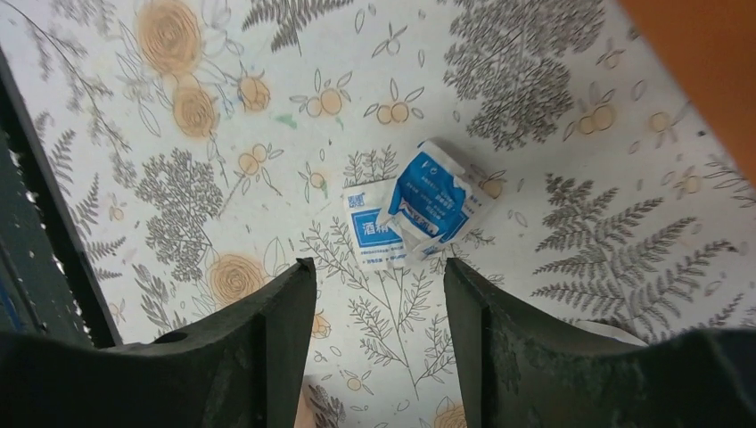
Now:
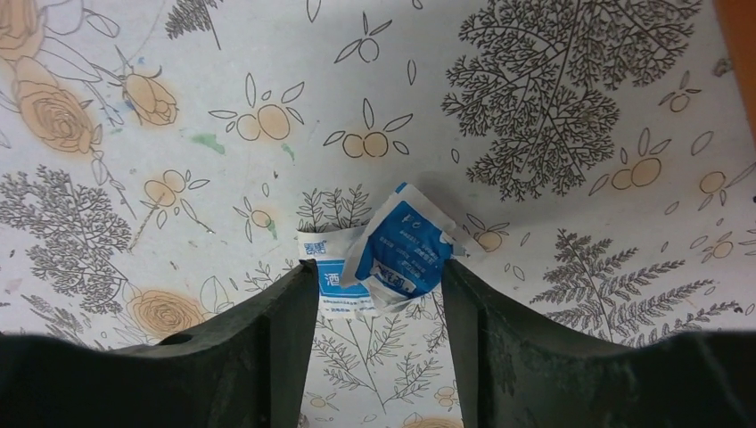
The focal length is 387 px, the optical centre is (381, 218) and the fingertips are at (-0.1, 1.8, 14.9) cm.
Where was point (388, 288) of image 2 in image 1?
[416, 228]
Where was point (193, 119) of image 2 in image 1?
[279, 104]
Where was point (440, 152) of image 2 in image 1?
[446, 114]
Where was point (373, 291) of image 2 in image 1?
[404, 234]
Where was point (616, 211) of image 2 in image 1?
[589, 154]
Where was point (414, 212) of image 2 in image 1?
[431, 159]
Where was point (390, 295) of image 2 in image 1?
[418, 238]
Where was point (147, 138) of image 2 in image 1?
[247, 121]
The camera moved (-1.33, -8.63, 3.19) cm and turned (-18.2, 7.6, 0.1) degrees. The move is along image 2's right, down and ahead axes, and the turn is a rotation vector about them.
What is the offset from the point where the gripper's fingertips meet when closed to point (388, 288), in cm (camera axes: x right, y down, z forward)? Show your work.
Match in image 1: (416, 228)
Lens distortion: small
With the camera's turn undone = (416, 228) rotated by (18.2, -7.6, -0.1) degrees = (364, 102)
Shift in y = 102 - 288 = -186 px
Pixels from centre = 102 - 218 = -116 px
Depth = (focal length * move down - pixels from centre * move ahead) / shift = (387 * (-8.63) - (-116) * 3.19) / (-186) = (-3339.81 - (-370.04)) / (-186) = -2969.77 / (-186) = 16.0 cm
Right of the camera = (x - centre x) * depth / focal length = (388 - 381) * 16.0 / 387 = 0.3 cm
Down from the camera = (y - centre y) * depth / focal length = (288 - 218) * 16.0 / 387 = 2.9 cm
From the fingertips = (right, down, depth) - fingertips = (0.3, 2.9, 16.0) - (-0.1, 1.8, 14.9) = (0.4, 1.1, 1.1) cm
Between the fingers? maybe
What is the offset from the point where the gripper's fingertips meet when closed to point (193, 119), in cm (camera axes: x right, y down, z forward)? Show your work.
Match in image 1: (279, 104)
Lens distortion: small
With the camera's turn undone = (279, 104) rotated by (18.2, -7.6, -0.1) degrees = (198, -60)
Shift in y = -60 - 119 = -179 px
Pixels from centre = -60 - 218 = -278 px
Depth = (focal length * move down - pixels from centre * move ahead) / shift = (387 * (-8.63) - (-278) * 3.19) / (-179) = (-3339.81 - (-886.82)) / (-179) = -2452.99 / (-179) = 13.7 cm
Right of the camera = (x - centre x) * depth / focal length = (193 - 381) * 13.7 / 387 = -6.7 cm
Down from the camera = (y - centre y) * depth / focal length = (119 - 218) * 13.7 / 387 = -3.5 cm
From the fingertips = (right, down, depth) - fingertips = (-6.7, -3.5, 13.7) - (-0.1, 1.8, 14.9) = (-6.6, -5.3, -1.2) cm
Between the fingers? no
